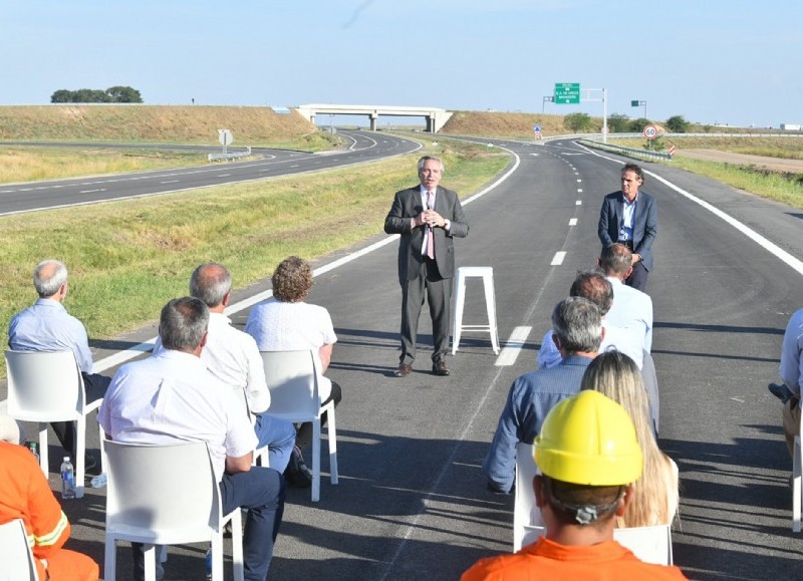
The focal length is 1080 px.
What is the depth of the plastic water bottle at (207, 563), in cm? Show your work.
Endpoints: (208, 549), (208, 580)
Actual size ≈ 17.2 cm
Size in the image = 580 - 549 = 31 px
Depth = focal length · actual size / size in the image = 1080 · 17.2 / 31 = 599.2 cm
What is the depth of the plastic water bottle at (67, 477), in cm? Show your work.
Endpoints: (66, 456), (68, 499)
Actual size ≈ 28.8 cm
Size in the image = √((68 - 66)² + (499 - 456)²) = 43 px
Depth = focal length · actual size / size in the image = 1080 · 28.8 / 43 = 723.3 cm
